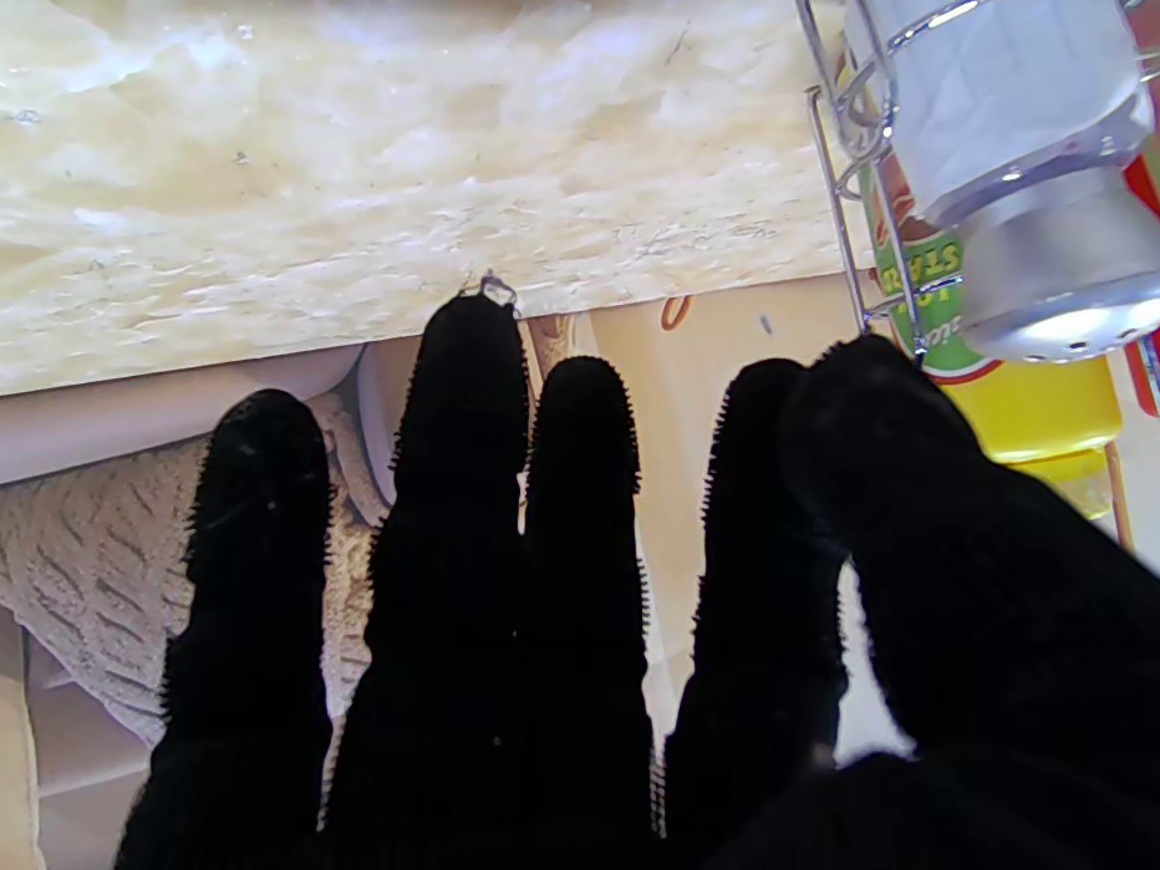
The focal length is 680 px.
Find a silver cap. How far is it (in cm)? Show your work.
Position in the image: (1079, 274)
Edge pixels: (1029, 185), (1100, 354)
Size in pixels = sqrt((1100 - 1029)^2 + (354 - 185)^2) = 183 px
Actual size ≈ 3.4 cm
Distance = focal length * actual size / size in pixels = 680 * 3.4 / 183 = 12.6 cm
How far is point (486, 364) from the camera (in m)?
0.090
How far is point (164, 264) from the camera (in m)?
0.238
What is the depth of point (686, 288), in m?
0.429
